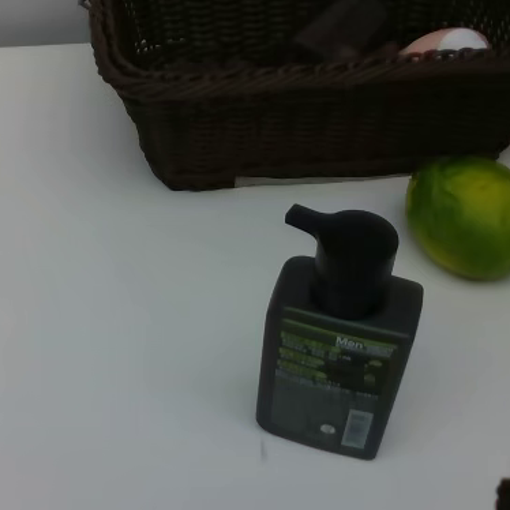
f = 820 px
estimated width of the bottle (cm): 6.1
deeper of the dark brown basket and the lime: dark brown basket
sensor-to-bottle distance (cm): 34.7
